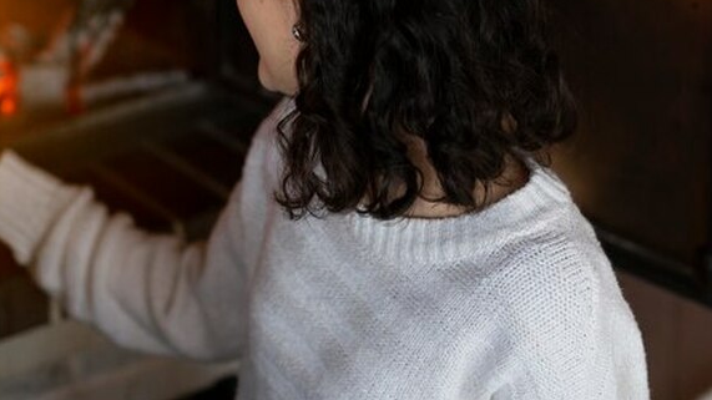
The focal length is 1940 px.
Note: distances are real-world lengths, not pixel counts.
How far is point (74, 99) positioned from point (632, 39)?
2.48ft

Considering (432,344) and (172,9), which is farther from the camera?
(172,9)

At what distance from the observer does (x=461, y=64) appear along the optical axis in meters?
1.40

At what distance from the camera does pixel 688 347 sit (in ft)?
8.49

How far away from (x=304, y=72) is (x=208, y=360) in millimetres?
487

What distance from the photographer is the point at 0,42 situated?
7.81 feet

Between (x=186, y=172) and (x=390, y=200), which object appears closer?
(x=390, y=200)

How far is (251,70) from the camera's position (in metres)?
2.40

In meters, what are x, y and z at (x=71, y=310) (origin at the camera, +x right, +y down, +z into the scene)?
(-0.28, 0.11, 1.88)

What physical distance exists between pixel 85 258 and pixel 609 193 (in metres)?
0.58

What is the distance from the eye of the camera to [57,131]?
7.69 ft

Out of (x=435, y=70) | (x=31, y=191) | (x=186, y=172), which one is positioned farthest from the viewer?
(x=186, y=172)

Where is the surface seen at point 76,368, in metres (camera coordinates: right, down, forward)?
(-0.35, 0.21, 2.40)

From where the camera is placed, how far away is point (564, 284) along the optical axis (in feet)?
4.72

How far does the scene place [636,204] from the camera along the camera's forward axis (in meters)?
2.05

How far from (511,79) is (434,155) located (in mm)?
80

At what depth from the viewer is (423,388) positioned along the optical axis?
1.48 meters

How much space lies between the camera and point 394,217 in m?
1.48

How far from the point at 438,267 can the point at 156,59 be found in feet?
3.58

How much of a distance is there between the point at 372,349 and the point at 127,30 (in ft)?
3.63

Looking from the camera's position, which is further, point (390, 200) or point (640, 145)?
point (640, 145)

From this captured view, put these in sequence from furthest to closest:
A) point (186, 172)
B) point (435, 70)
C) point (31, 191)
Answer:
1. point (186, 172)
2. point (31, 191)
3. point (435, 70)

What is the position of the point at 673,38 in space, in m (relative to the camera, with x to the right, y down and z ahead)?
(0.31, -0.16, 1.94)
